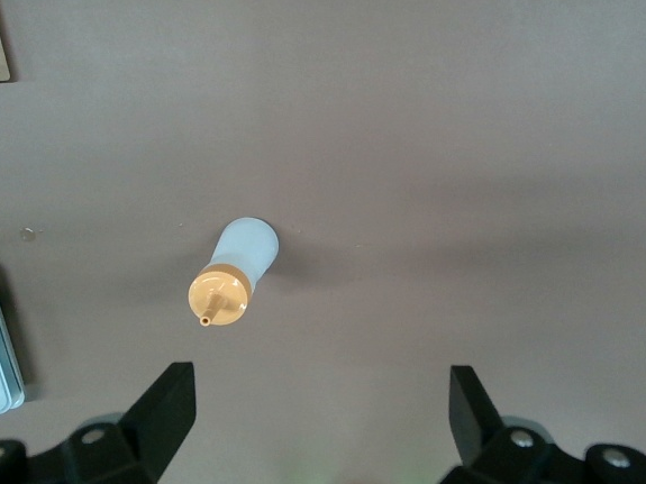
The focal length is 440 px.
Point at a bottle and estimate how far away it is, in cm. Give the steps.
Location: (247, 247)
Endpoints: (211, 260), (255, 286)
Apparent size = √((255 − 211)² + (286 − 260)²) = 51 px
True size ≈ 4.9 cm
Depth = focal length × true size ÷ apparent size = 440 × 4.9 ÷ 51 = 42.3 cm
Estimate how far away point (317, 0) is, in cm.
47.2
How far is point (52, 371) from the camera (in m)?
0.573
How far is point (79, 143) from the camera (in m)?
0.500
